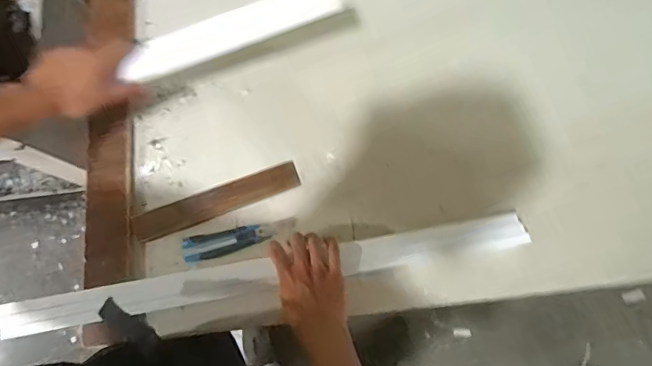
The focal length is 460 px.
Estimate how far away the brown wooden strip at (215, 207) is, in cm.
74.2
